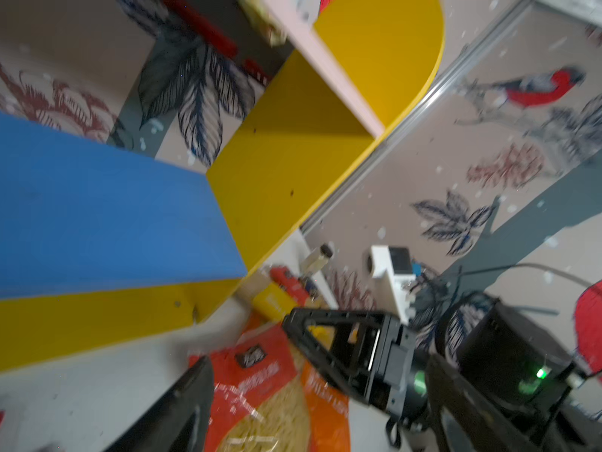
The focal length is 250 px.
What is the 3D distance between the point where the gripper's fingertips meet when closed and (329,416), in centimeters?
45.3

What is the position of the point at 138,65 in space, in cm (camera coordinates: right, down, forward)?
(-28.6, -26.6, 46.4)

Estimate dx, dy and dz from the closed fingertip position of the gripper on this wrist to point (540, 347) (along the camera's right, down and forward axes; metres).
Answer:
(0.171, 0.036, 0.081)

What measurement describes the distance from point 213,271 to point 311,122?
0.227m

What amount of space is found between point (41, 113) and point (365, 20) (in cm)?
54.2

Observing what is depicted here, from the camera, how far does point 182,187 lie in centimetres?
40.8

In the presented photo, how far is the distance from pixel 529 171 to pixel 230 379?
77.7cm

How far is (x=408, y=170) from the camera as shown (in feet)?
2.623

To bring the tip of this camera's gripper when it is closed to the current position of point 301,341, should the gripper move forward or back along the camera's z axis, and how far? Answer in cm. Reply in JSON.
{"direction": "forward", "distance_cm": 10.5}

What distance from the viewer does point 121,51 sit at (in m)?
0.442

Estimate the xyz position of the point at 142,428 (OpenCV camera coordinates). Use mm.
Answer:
(-39, 47, 67)

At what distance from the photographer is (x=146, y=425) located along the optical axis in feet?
0.223

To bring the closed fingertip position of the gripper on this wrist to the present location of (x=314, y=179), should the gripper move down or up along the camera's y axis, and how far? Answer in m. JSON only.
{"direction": "up", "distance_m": 0.106}

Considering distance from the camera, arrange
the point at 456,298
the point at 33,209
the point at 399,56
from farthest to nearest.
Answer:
the point at 456,298, the point at 399,56, the point at 33,209

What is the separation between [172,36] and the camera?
17.92 inches

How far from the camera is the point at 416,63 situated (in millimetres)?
267

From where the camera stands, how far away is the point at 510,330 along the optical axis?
18.7 centimetres

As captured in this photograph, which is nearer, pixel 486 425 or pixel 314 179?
pixel 486 425

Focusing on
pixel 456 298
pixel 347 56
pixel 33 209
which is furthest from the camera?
pixel 456 298

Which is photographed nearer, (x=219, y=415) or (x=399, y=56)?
(x=399, y=56)

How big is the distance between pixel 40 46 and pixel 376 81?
0.499m

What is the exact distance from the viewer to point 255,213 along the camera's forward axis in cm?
39.0

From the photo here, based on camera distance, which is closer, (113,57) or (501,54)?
(113,57)

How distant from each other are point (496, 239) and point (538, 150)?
230 millimetres

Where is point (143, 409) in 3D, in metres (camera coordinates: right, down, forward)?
(-0.191, 0.210, 0.329)

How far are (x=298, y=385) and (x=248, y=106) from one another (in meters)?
0.554

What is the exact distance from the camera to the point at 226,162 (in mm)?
439
